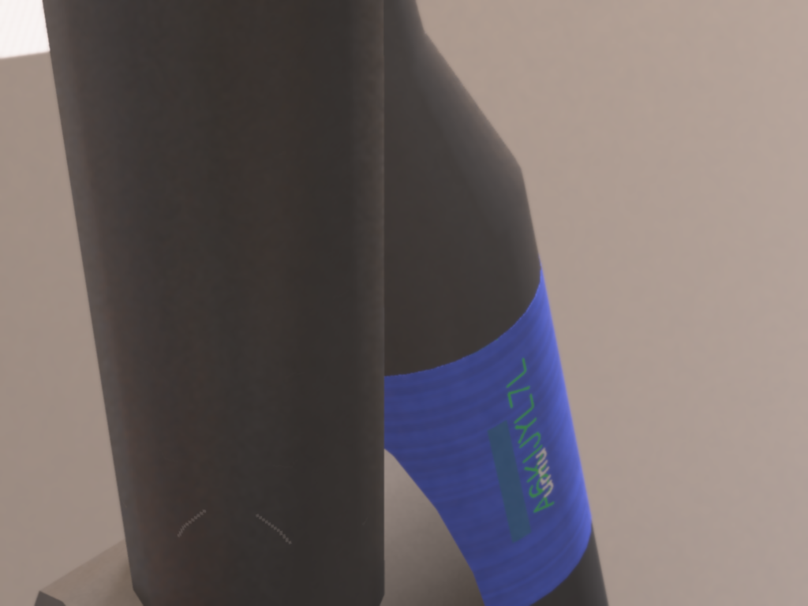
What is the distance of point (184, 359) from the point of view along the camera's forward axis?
0.358 meters

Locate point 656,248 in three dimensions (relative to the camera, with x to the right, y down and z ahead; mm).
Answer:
(74, -16, 745)

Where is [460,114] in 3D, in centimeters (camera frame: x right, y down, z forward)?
(1.2, -3.9, 52.4)

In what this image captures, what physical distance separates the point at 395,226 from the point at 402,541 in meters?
0.094

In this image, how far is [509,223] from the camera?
0.532 metres

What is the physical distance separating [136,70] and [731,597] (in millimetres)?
352

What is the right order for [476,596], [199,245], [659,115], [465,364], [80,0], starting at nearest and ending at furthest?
[80,0] < [199,245] < [476,596] < [465,364] < [659,115]

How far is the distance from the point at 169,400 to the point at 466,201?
167 millimetres

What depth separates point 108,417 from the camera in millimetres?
394

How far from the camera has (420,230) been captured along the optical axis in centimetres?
52.0

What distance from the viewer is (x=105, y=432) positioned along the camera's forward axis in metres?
0.727

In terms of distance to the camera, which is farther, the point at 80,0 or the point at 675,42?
the point at 675,42

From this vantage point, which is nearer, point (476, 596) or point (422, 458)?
point (476, 596)

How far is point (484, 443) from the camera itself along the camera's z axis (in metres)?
0.552

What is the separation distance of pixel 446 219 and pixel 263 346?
0.171 meters

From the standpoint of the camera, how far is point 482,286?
0.531 m

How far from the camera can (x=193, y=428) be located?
1.218ft

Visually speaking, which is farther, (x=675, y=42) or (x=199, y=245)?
(x=675, y=42)

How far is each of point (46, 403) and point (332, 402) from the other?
1.248 feet

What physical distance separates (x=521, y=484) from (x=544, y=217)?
215 mm

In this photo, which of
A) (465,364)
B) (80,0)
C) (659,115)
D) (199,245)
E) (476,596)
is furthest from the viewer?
(659,115)

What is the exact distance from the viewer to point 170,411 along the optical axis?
369 mm

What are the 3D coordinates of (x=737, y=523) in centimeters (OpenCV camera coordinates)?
(8.5, 5.6, 64.8)
